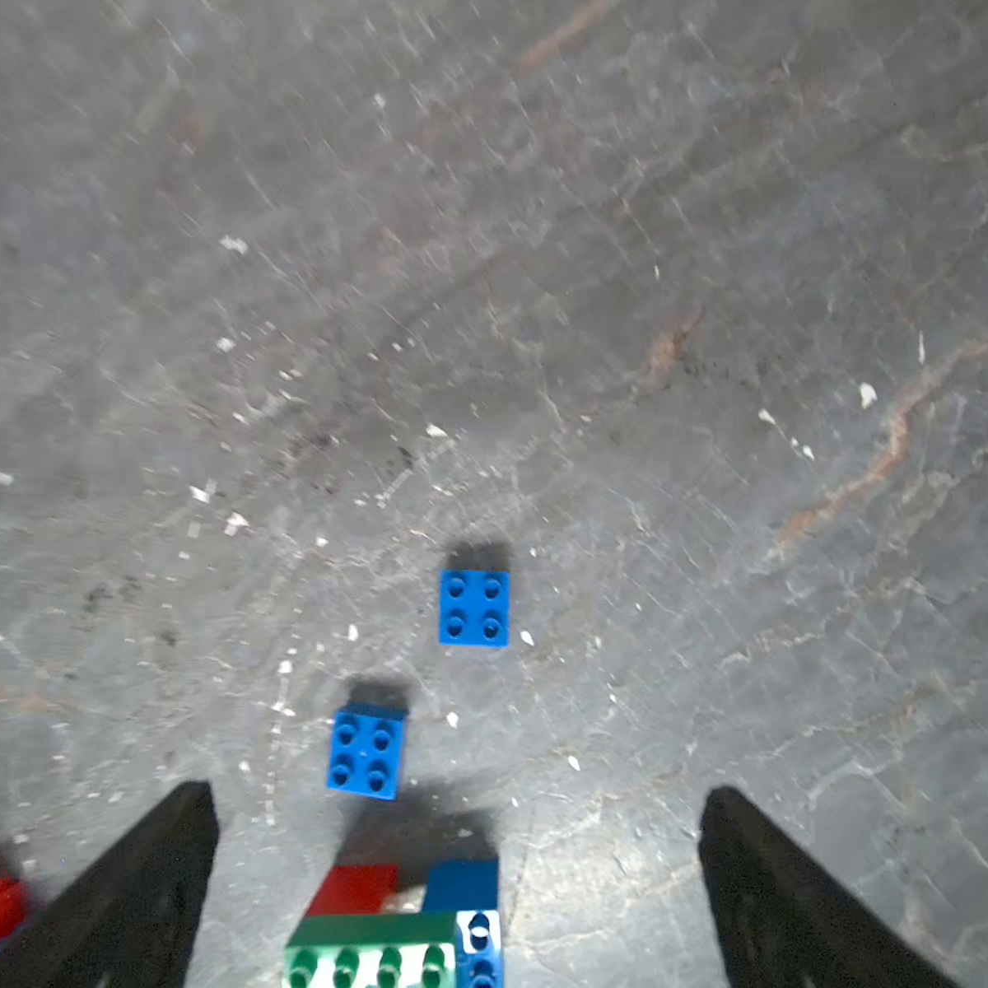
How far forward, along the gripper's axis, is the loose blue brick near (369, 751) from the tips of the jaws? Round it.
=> Approx. 11 centimeters.
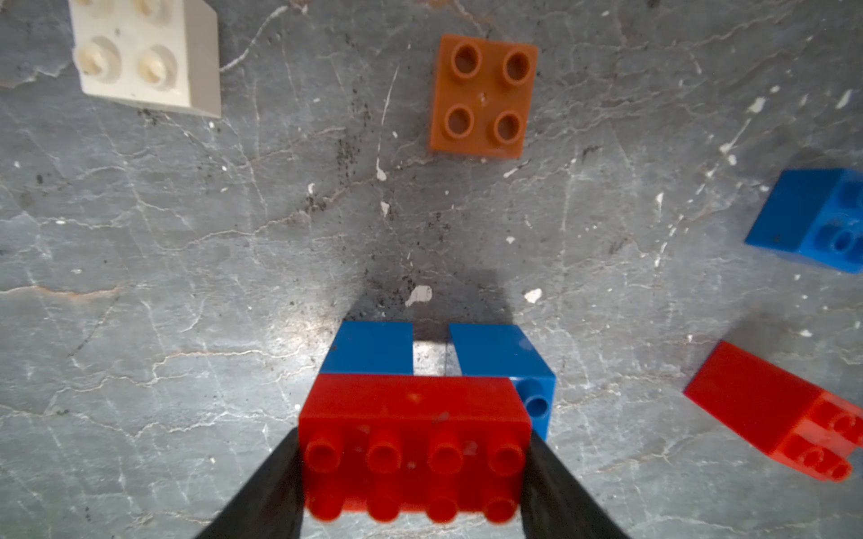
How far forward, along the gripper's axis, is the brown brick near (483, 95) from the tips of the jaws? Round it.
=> Approx. 5 centimeters.
